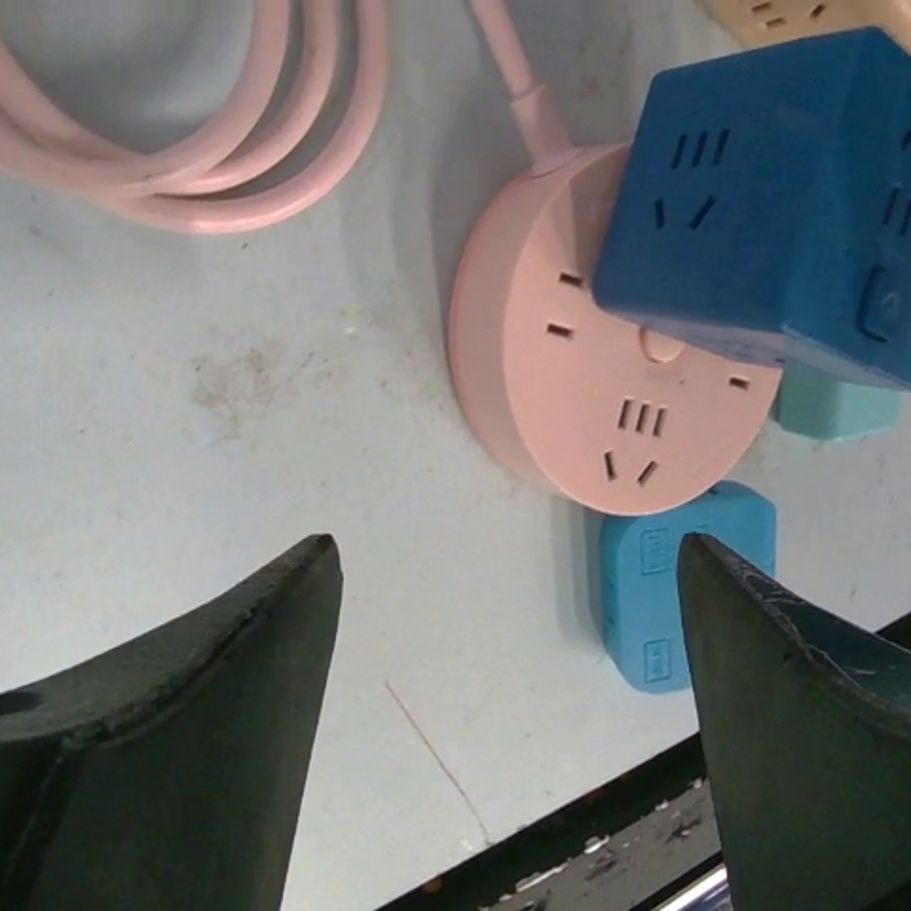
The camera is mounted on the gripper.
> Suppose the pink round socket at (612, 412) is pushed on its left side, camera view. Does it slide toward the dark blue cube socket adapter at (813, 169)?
Yes.
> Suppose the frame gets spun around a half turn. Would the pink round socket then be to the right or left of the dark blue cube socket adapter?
Right.
